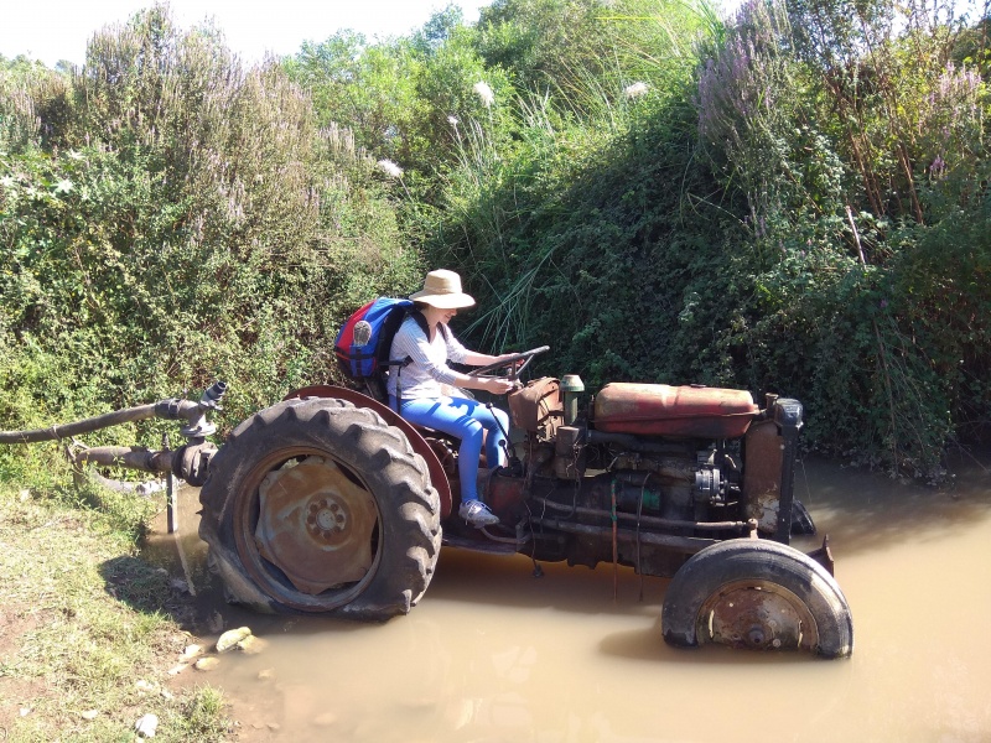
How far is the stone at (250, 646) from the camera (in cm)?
453.5
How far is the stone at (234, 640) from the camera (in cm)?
453.5
